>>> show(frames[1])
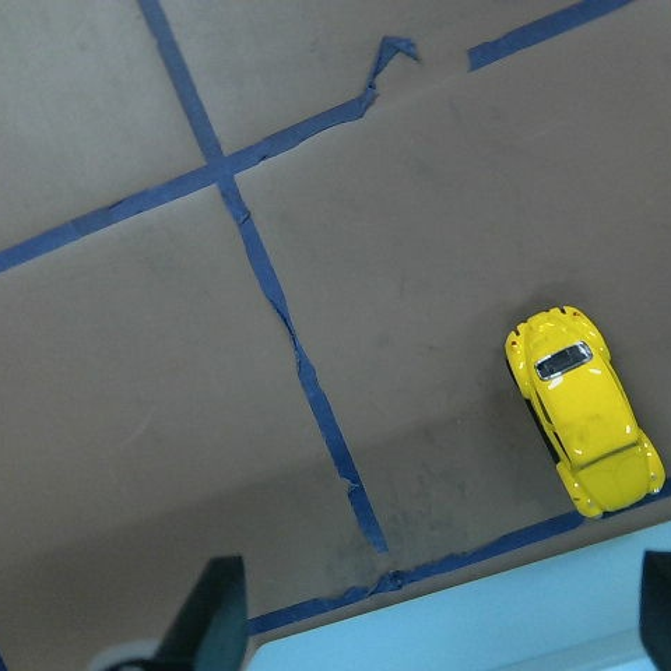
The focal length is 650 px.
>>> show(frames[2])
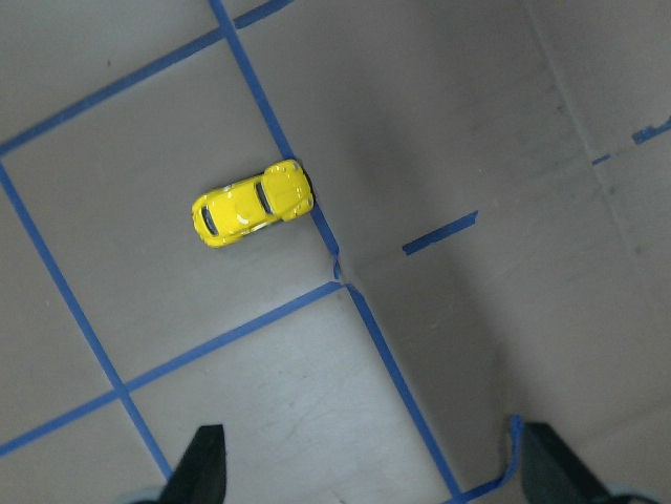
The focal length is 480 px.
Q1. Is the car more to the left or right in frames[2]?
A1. left

